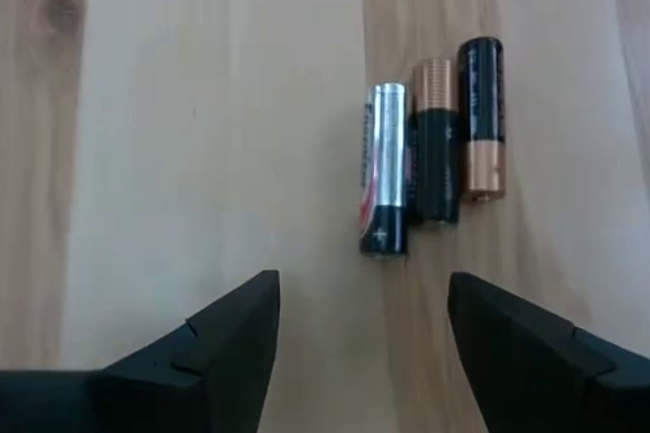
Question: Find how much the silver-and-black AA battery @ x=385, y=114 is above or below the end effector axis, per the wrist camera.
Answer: Up: 4.3 centimetres.

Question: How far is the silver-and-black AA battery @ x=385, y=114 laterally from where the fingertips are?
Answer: Right: 0.6 centimetres.

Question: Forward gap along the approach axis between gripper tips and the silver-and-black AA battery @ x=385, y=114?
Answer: 2.3 centimetres.

